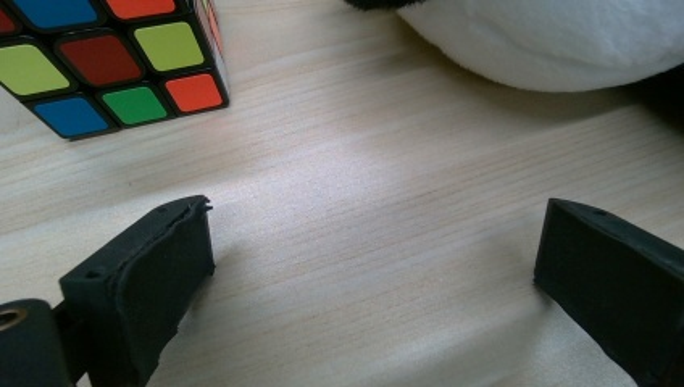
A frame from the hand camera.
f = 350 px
Is the point at column 505, row 149 further away from the camera than the point at column 579, row 68?
Yes
From the camera, how far is the colour cube located at column 105, row 62? In m, please. Round it. Leave out the unit.
0.10
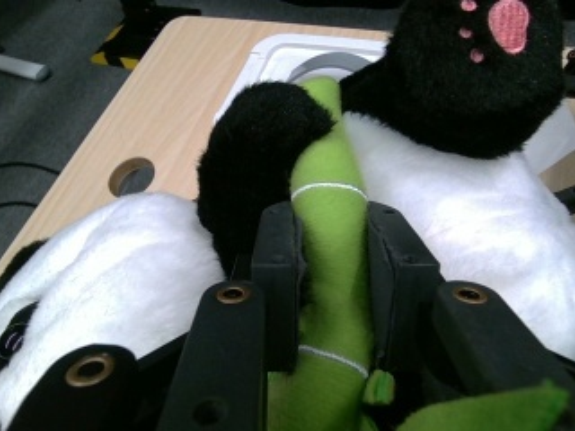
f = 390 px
Is the green bamboo stalk located at column 327, row 261 further away from the camera than the point at column 245, row 22?
No
From the camera, how far is the point at column 340, row 412? In m, please. Round it. Leave out the unit.
0.08
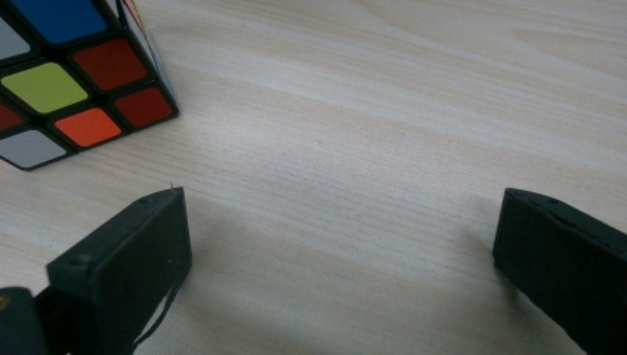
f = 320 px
Is the point at column 102, row 237 further away from the camera than the cube located at column 67, row 82?
No
From the camera, how far is the point at column 559, row 170? In m, please. Round it. Leave out the unit.
0.11
